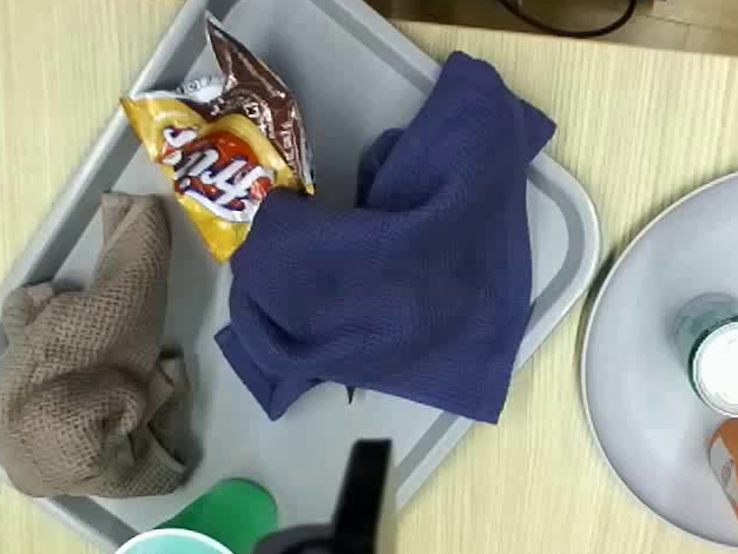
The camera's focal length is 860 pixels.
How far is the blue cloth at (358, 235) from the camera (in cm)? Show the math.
Real span ≈ 17.6 cm
Endpoints: (254, 221), (529, 258)
Apparent span = √((529 - 254)² + (258 - 221)²) = 277 px
Distance from the camera = focal length · real span / apparent span = 860 · 17.6 / 277 = 54.6 cm
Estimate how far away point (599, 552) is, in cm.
62.3
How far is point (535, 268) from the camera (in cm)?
57.0
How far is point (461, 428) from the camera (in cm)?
58.5
